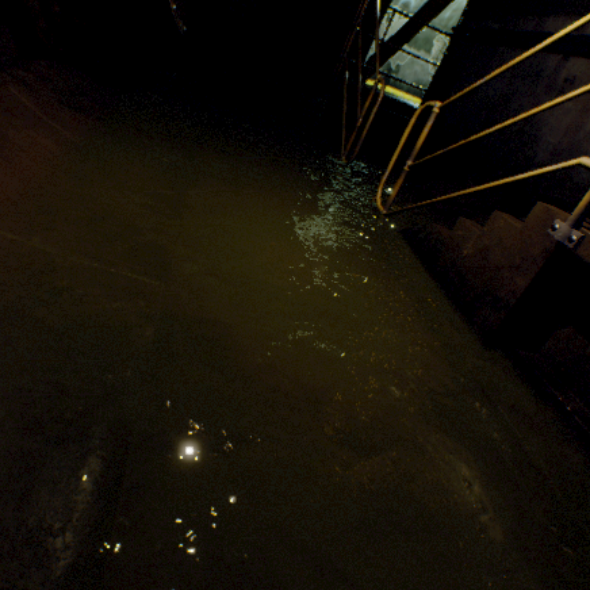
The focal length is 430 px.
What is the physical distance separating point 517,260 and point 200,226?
190 cm

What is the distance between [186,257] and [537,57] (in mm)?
4353

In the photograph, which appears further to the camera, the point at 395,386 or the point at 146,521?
the point at 395,386

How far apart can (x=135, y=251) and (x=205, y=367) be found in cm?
71

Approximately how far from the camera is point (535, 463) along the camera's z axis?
1976 millimetres

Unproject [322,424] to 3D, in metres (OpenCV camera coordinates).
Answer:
(0.11, 0.52, 1.84)

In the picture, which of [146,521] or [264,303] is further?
[264,303]

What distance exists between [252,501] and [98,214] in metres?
1.59

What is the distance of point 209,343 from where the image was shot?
1.97 meters

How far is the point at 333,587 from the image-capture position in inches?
52.8

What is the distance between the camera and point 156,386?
1660 mm

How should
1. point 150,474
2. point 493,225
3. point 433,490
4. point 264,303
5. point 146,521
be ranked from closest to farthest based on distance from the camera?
point 146,521 < point 150,474 < point 433,490 < point 264,303 < point 493,225

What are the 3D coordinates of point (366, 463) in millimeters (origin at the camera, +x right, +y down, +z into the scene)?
(268, 640, 1760)

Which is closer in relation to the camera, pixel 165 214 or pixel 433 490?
pixel 433 490

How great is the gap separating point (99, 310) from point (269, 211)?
208 centimetres

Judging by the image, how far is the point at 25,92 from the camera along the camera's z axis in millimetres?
2566

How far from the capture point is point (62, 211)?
205 centimetres

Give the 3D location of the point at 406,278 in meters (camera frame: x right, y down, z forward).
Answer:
(0.80, -0.14, 3.19)

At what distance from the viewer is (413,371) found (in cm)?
240

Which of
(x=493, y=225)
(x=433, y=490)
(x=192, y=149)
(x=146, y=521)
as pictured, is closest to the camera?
(x=146, y=521)

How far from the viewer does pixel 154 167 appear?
3.04m

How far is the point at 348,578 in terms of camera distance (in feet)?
4.52

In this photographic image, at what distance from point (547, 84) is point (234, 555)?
4885mm
